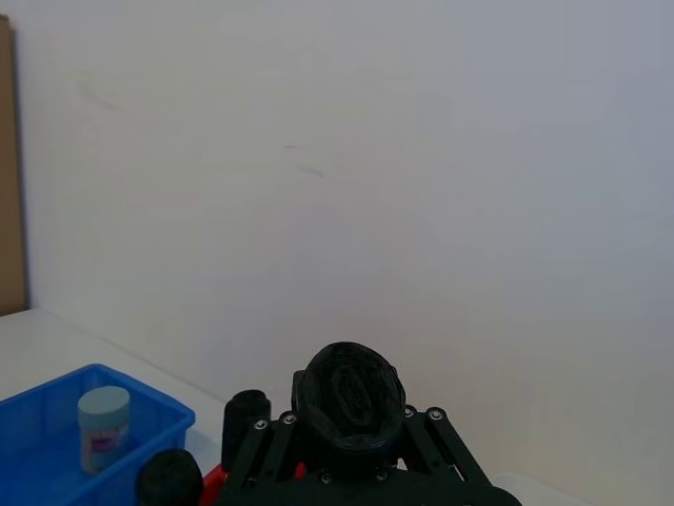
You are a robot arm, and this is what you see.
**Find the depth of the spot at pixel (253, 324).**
54.7 centimeters

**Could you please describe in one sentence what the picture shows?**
The picture shows a black mechanical gripper in the foreground before a pale wall, with a blue bin holding a small lidded container on a white surface at the left.

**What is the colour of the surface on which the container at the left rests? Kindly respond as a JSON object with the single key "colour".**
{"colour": "white"}

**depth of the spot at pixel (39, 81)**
66.5 centimeters

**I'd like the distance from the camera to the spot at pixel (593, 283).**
35.7 centimeters

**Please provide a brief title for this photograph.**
Robotic Gripper Facing a Plain Wall

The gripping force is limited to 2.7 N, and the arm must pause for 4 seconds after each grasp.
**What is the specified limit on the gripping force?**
2.7 N

